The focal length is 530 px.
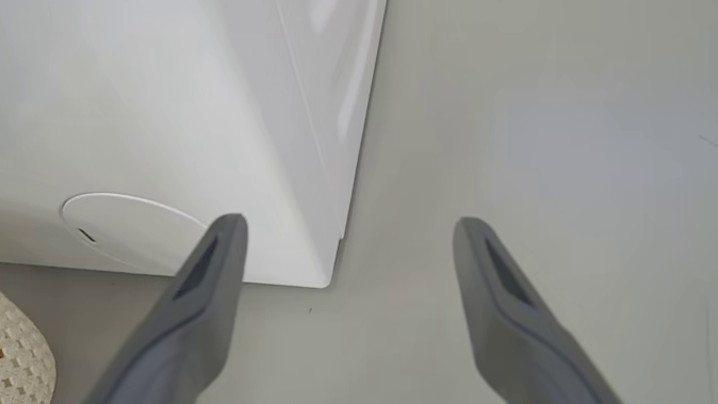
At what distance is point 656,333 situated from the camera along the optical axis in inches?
12.53

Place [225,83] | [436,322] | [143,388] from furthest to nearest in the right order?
[436,322] > [225,83] > [143,388]

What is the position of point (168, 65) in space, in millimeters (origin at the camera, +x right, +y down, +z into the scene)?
(-69, -49, 182)

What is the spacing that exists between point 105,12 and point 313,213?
0.158 m

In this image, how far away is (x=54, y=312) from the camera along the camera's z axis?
37.7cm

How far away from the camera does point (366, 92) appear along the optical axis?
0.439m

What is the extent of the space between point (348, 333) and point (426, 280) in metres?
0.062

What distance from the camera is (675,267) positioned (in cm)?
33.8

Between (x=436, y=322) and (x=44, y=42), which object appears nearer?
(x=44, y=42)

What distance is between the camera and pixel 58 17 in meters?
0.168

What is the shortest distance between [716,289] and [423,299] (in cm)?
17.6

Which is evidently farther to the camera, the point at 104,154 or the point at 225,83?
the point at 104,154

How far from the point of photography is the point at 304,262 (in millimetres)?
305

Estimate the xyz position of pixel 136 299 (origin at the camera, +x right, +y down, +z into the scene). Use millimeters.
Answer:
(-160, 71, 377)

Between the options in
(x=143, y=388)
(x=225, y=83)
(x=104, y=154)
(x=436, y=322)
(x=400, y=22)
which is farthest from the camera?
(x=400, y=22)

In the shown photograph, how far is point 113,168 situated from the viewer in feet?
0.803

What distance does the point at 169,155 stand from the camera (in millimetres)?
229

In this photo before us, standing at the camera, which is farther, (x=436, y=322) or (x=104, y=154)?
(x=436, y=322)

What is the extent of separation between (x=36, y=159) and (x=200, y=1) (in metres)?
0.146

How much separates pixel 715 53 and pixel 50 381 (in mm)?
567

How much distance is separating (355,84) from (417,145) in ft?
0.245

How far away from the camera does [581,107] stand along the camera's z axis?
424 millimetres

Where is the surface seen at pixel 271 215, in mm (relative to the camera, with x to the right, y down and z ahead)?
(-44, 7, 263)
